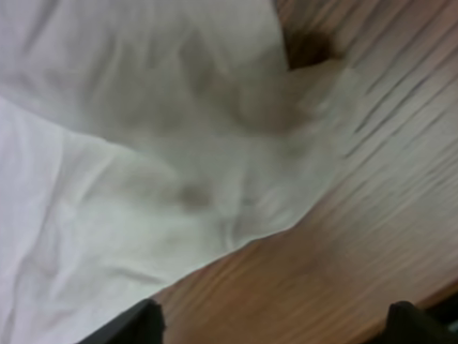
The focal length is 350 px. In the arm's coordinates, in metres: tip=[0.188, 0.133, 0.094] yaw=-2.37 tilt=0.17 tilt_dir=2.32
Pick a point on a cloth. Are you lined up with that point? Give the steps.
Cloth: at (135, 135)
Going straight down, the gripper lands at: (275, 164)
Gap right in the image ≈ -0.068 m
Gap up in the image ≈ 0.010 m
Image right, in the arm's axes = (cos(yaw), sin(yaw)) = (cos(-2.37), sin(-2.37)) = (-0.717, -0.697)
Image up, in the arm's axes = (-sin(yaw), cos(yaw)) = (0.697, -0.717)
Move = gap right × image right + gap up × image up = -0.068 × (-0.717, -0.697) + 0.010 × (0.697, -0.717) = (0.056, 0.040) m
Target = tip + move = (0.188, 0.133) + (0.056, 0.040) = (0.244, 0.173) m
Length of the move = √(0.056² + 0.040²) = 0.069 m
Lined up (within 0.02 m)? 0.069 ≥ 0.02, so no
